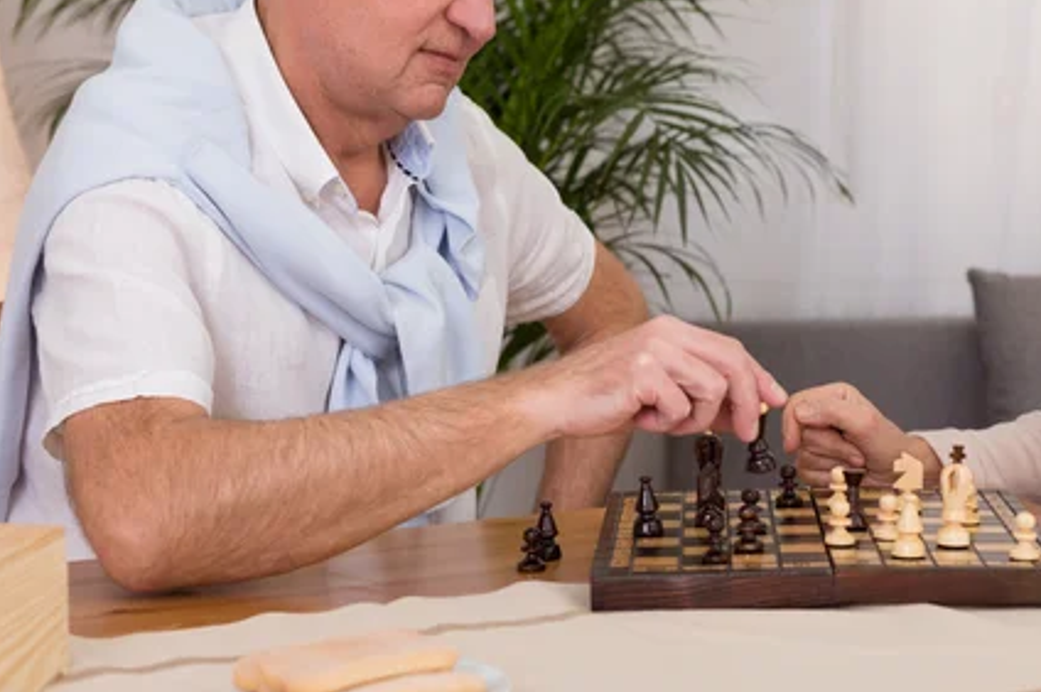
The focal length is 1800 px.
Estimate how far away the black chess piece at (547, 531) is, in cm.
169.1
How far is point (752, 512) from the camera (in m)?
1.66
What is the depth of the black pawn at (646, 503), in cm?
163.7
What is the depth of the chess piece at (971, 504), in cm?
165.3
